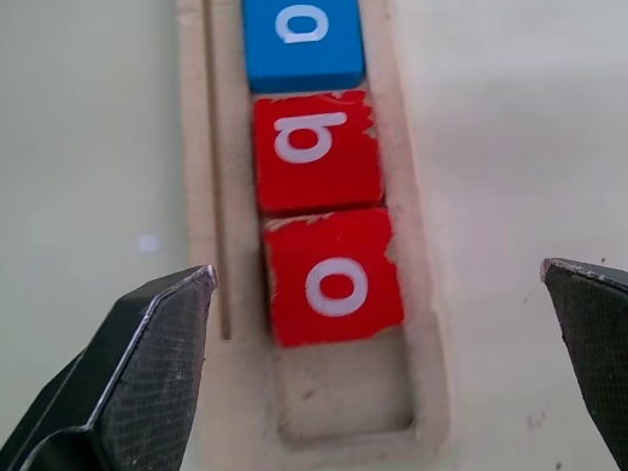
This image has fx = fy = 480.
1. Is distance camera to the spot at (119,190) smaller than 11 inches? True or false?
True.
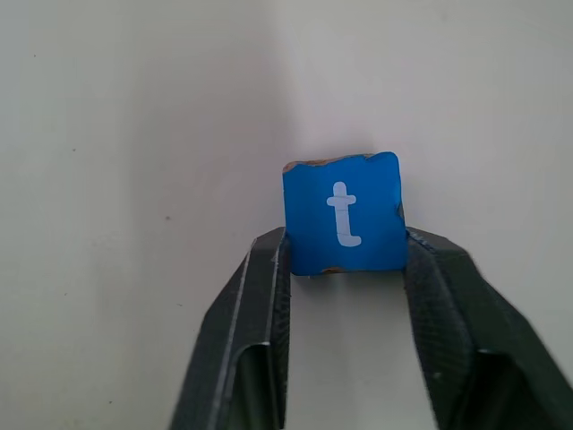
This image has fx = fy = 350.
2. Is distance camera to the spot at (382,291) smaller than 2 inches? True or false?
False.
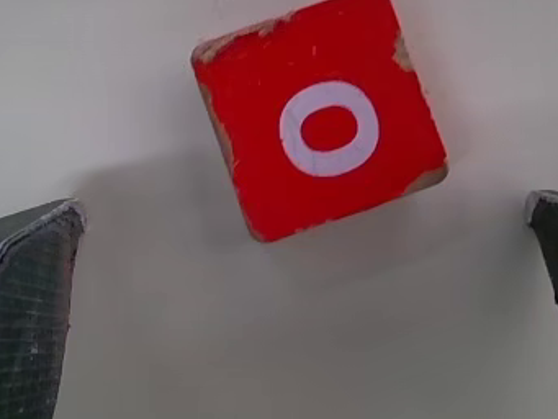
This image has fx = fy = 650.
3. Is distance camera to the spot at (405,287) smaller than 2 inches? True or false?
False.
